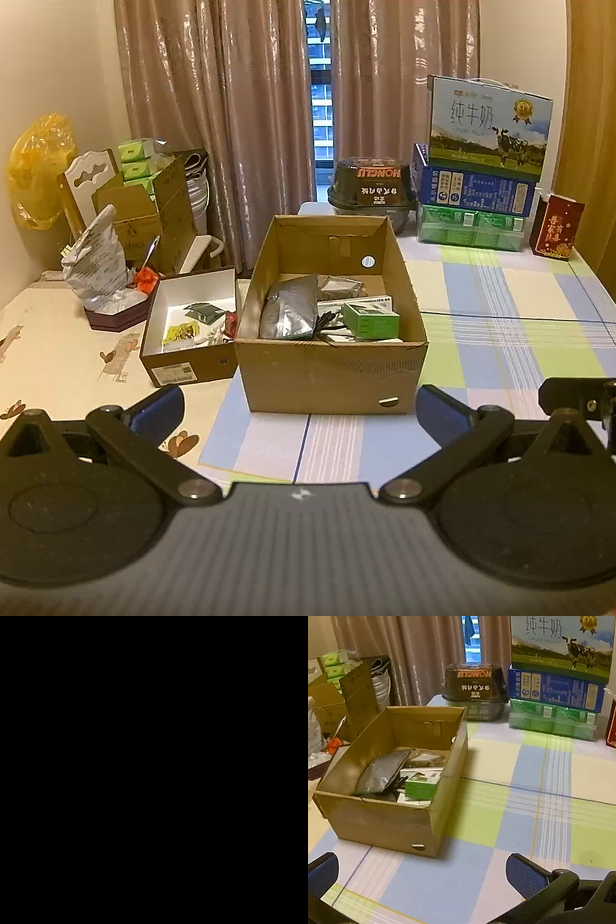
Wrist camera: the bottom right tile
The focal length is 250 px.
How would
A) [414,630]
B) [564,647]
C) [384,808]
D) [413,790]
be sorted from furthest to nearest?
1. [414,630]
2. [564,647]
3. [413,790]
4. [384,808]

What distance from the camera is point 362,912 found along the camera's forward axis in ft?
1.112

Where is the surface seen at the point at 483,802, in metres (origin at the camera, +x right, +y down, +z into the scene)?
(0.047, 0.068, 0.539)

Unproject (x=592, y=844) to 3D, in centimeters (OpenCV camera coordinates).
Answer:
(26.0, 13.5, 43.8)

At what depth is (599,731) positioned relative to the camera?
2.477 feet

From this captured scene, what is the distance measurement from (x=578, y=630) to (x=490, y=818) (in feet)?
1.671

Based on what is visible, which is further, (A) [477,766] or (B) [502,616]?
(B) [502,616]

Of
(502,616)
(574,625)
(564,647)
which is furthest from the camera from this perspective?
(502,616)

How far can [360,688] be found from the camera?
1.356m

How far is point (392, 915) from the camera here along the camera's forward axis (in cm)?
34.1

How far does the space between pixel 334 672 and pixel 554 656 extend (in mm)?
1318

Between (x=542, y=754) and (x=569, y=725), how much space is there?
0.138 meters

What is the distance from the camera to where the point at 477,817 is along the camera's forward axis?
1.661 feet

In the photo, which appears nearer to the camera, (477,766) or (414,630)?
(477,766)

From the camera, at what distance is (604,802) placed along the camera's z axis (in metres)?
0.522

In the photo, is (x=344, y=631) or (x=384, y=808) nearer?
(x=384, y=808)

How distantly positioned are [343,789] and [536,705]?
1.801 feet

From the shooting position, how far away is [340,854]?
0.430 meters

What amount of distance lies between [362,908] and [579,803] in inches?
18.93

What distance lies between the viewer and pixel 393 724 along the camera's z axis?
2.181ft

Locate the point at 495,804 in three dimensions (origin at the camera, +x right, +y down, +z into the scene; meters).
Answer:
(0.072, 0.071, 0.535)

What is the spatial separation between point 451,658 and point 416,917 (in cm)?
168.2

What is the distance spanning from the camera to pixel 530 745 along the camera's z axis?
2.288 ft
